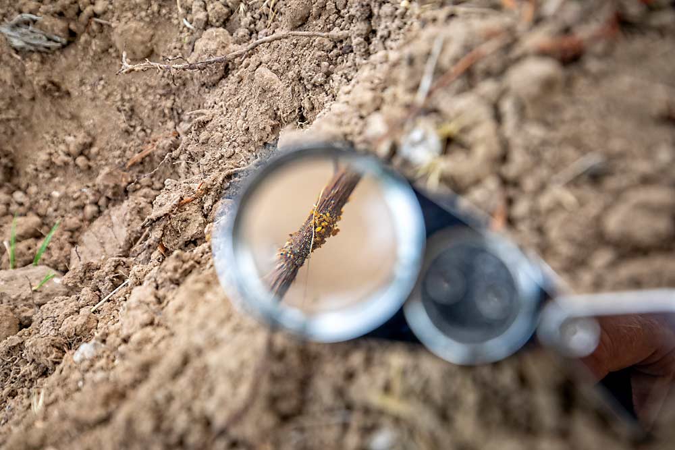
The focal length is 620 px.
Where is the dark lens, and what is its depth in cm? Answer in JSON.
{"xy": [470, 293], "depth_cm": 9.4}
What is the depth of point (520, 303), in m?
0.092
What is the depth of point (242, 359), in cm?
9.6
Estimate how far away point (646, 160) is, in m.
0.088
